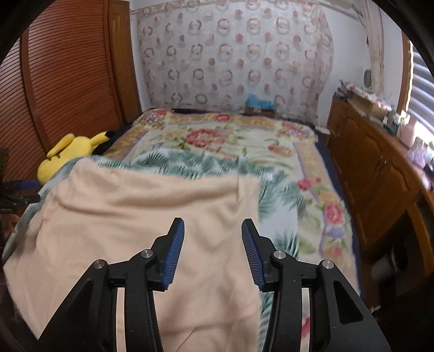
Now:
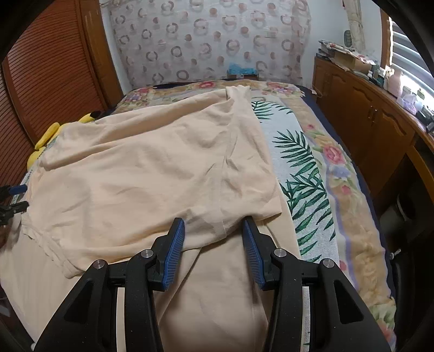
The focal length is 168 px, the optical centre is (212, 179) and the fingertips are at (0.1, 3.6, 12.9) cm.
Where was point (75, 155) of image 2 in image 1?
[89, 208]
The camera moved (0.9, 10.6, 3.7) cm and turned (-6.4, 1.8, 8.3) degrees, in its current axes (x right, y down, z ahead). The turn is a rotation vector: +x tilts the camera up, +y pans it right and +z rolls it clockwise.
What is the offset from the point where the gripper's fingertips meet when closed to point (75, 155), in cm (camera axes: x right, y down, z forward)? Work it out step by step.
Match in image 1: (89, 208)
Lens distortion: too large to triangulate
Depth by eye ≈ 21.8 cm
Right of the camera ≈ -24.0 cm
Down from the camera ≈ -4.3 cm
From the fingertips = (right, down, depth) - fingertips = (-24.0, -4.3, 21.8) - (0.1, 3.6, 12.9) = (-24.1, -7.9, 8.9) cm
Between the fingers? no
